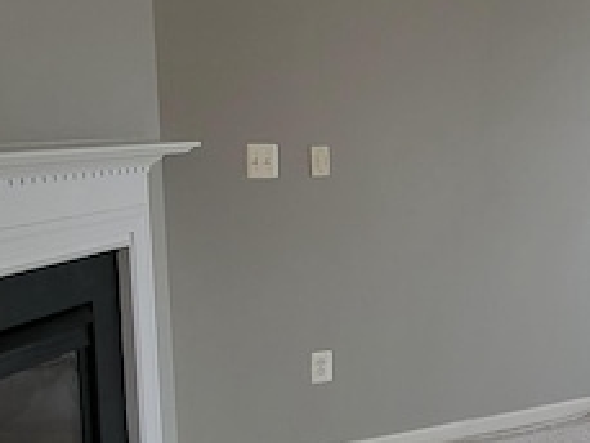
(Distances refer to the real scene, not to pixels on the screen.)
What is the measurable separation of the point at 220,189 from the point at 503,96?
1.18 metres

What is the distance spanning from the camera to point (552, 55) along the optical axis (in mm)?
3441

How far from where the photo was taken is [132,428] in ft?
8.97

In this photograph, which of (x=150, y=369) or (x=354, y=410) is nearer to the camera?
(x=150, y=369)

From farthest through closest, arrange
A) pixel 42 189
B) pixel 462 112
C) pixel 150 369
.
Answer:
1. pixel 462 112
2. pixel 150 369
3. pixel 42 189

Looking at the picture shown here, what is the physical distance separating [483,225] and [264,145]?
0.96m

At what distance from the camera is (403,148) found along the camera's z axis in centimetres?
325

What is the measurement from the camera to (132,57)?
2701 millimetres

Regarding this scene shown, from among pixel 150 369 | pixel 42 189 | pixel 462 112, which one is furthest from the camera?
pixel 462 112

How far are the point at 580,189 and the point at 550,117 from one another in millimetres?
351

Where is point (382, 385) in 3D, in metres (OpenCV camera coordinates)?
(0.34, 0.64, 3.35)

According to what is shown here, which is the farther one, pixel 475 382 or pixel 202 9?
pixel 475 382

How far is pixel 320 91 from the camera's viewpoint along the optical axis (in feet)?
10.2

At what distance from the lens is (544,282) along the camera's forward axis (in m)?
3.57

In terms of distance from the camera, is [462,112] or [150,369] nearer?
[150,369]

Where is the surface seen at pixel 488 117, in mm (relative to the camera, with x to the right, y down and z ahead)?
(759, -412, 3363)

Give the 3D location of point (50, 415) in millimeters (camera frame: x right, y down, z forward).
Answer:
(-650, 539, 2511)

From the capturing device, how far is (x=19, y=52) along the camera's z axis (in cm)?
232

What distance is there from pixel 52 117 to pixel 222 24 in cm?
74

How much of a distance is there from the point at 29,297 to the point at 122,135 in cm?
57

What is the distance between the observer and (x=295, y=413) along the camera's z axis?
10.6ft

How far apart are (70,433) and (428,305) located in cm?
143

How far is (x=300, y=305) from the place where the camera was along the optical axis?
3.18 metres
